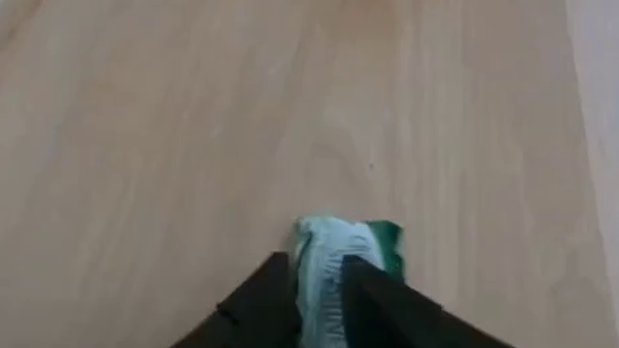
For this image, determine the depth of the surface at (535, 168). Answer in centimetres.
12.4 cm.
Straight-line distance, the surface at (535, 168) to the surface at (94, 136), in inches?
Best guess: 4.4 in.
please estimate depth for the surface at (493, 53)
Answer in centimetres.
Roughly 13.8 cm.
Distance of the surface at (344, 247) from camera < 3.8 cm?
no
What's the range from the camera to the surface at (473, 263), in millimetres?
Its depth is about 107 mm.
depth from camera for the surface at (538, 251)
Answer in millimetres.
Approximately 114 mm.
